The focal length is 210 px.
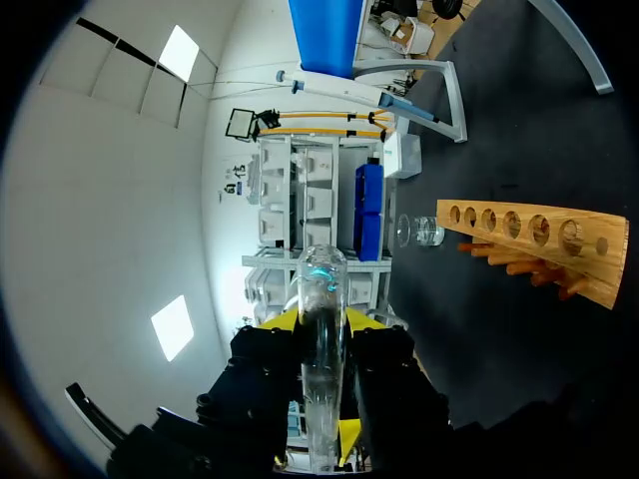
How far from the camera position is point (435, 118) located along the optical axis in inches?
9.13

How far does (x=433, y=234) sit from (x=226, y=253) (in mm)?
2595

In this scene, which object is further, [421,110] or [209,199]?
[209,199]

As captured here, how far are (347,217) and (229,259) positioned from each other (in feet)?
5.198

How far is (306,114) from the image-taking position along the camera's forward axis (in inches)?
70.44

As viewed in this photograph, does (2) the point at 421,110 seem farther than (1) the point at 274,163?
No

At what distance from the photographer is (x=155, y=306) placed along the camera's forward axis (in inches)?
59.68

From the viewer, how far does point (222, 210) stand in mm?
2400

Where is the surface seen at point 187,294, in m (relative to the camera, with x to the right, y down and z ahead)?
(-1.677, 0.760, 2.111)

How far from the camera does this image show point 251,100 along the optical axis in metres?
2.152

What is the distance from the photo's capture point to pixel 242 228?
7.954ft

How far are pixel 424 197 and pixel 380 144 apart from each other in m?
1.493

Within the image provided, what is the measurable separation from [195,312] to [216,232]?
1.119m

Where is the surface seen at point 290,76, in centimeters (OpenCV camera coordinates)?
(-4.6, -21.3, 22.5)

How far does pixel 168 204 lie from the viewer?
1.772m

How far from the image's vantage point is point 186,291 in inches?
82.64

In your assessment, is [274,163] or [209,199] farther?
[209,199]

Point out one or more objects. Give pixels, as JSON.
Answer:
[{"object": "glass beaker", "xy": [429, 232]}, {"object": "tube", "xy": [321, 329]}, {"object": "rack", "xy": [540, 234]}]
